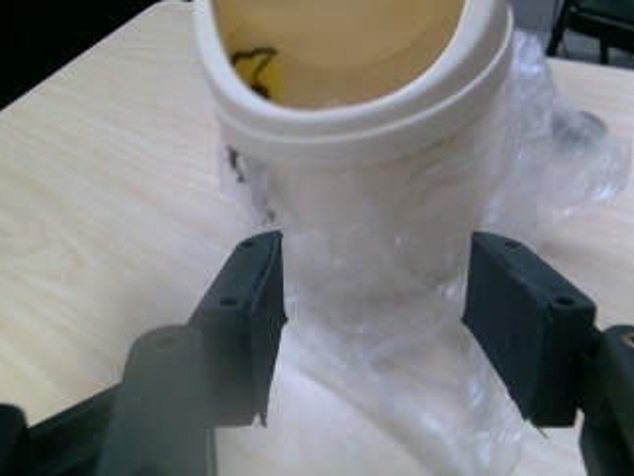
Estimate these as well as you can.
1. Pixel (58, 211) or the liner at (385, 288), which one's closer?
Pretty sure it's the liner at (385, 288).
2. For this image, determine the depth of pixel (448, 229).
Its depth is about 7.6 inches.
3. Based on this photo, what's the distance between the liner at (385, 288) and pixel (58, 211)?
Just about 11.9 inches.
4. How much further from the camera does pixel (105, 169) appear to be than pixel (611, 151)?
Around 4.4 inches, I think.
